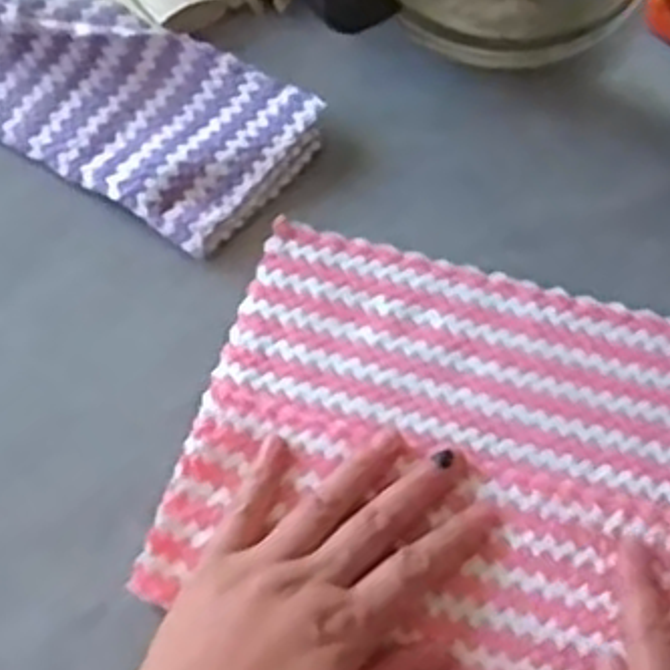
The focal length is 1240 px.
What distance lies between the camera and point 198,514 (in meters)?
0.547

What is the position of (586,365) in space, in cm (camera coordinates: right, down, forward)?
(11.6, 1.4, 57.3)

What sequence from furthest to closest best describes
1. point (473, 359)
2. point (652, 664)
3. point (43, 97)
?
point (43, 97) > point (473, 359) > point (652, 664)

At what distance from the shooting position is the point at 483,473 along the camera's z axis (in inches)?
21.65

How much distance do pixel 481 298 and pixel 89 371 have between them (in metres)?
0.190

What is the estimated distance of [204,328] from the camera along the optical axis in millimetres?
594

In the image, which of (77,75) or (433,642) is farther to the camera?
(77,75)

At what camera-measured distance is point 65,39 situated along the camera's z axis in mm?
649

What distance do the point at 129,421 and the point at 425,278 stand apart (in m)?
0.155

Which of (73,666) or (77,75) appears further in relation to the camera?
(77,75)

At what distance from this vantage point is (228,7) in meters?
0.673

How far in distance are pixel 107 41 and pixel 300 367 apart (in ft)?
0.687

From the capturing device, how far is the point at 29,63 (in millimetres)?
649

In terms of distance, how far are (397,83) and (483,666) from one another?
30.2 cm

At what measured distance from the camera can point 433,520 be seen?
539 mm

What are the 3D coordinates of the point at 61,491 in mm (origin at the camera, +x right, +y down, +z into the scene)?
(-123, 70, 565)

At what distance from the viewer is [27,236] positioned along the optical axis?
61.6cm

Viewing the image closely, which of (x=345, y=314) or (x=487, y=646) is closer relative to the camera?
(x=487, y=646)

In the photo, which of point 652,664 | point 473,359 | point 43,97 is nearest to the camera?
point 652,664

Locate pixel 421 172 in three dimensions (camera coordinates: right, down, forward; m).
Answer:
(0.044, -0.084, 0.633)

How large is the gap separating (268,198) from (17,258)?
5.03 inches

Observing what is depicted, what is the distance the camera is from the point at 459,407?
22.37 inches

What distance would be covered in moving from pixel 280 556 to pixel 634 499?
0.510 ft
